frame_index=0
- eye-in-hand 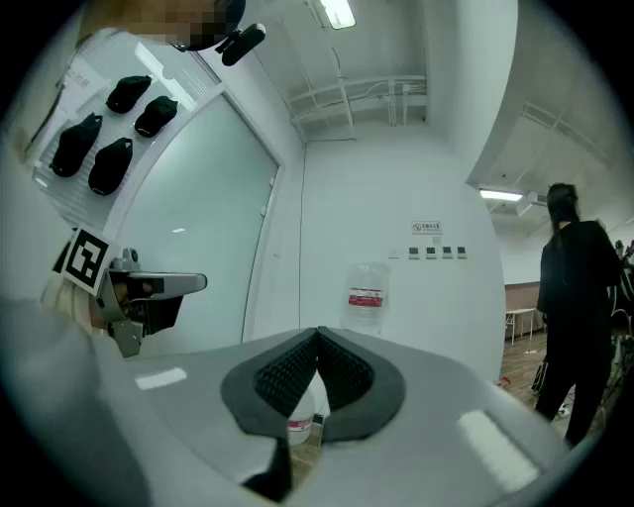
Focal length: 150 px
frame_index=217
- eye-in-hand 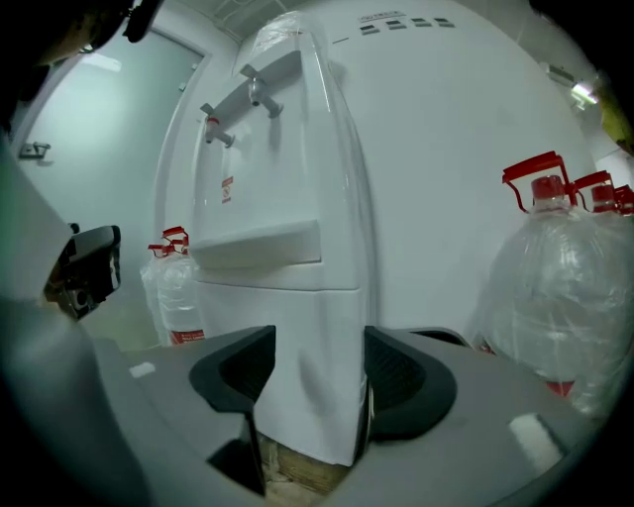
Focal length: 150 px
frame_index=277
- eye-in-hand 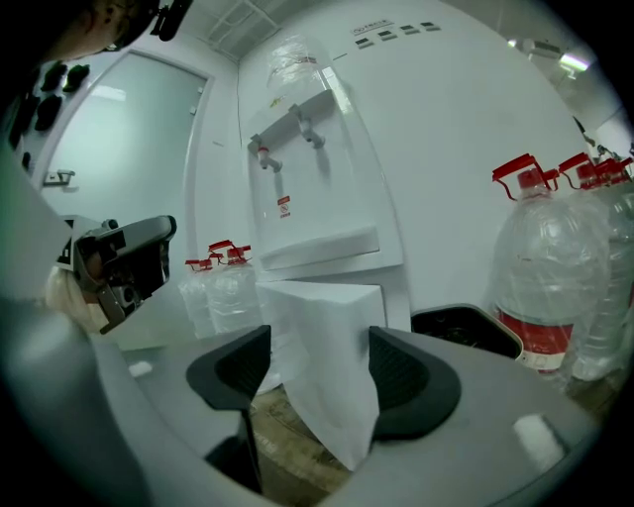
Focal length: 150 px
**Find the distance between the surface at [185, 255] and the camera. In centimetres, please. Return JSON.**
{"answer_cm": 67.1}

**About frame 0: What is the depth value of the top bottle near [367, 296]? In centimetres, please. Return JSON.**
{"answer_cm": 83.0}

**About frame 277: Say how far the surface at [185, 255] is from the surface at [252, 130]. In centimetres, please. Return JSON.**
{"answer_cm": 74.0}

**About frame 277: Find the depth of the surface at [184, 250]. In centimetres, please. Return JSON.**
{"answer_cm": 67.2}

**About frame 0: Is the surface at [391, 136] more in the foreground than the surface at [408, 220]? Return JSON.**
{"answer": false}

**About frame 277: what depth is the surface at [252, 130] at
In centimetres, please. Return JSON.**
{"answer_cm": 31.5}

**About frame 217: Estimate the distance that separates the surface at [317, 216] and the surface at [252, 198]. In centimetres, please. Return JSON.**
{"answer_cm": 12.3}

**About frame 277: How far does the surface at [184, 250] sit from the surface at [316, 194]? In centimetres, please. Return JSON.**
{"answer_cm": 84.1}

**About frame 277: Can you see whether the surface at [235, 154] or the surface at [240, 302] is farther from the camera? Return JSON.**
{"answer": "surface at [235, 154]"}

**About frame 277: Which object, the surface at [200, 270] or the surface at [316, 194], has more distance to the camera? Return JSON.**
{"answer": "surface at [200, 270]"}

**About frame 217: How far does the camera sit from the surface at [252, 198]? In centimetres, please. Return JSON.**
{"answer_cm": 19.4}

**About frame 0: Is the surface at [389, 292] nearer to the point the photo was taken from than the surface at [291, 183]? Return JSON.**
{"answer": true}

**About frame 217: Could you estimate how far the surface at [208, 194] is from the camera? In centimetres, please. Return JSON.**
{"answer_cm": 24.0}

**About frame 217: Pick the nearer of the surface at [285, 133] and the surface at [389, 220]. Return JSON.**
{"answer": "surface at [285, 133]"}

